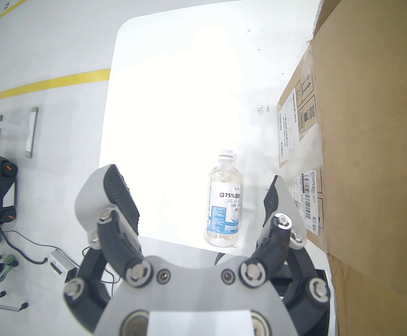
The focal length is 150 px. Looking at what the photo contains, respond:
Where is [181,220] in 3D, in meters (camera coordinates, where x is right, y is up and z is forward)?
(-0.038, -0.119, 0.351)

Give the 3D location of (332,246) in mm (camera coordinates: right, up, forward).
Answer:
(135, -78, 144)

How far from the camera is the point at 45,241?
3.917 ft

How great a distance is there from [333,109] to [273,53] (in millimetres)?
268

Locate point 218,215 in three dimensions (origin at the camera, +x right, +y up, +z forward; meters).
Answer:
(0.036, -0.081, 0.269)

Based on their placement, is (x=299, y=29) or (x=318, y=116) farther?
(x=299, y=29)

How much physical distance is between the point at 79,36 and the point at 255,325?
203.3 cm

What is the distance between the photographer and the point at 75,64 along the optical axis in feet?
4.003

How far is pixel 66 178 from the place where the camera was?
117.6 cm

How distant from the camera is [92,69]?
3.871 ft

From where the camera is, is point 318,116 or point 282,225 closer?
point 282,225

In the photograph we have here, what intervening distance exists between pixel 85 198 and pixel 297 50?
0.447 m

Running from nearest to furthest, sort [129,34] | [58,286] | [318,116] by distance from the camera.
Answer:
1. [318,116]
2. [129,34]
3. [58,286]

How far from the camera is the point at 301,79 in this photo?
0.191m

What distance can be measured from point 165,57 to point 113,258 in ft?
1.479

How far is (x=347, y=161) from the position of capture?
127mm

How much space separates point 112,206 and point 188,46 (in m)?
0.426

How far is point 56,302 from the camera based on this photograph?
3.749 feet

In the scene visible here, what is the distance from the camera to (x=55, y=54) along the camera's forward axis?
4.214ft

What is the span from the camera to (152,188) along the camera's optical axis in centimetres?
37.1

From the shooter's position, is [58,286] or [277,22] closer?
[277,22]

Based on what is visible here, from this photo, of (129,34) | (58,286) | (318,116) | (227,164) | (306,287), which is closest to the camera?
(306,287)

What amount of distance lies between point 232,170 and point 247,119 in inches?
4.84
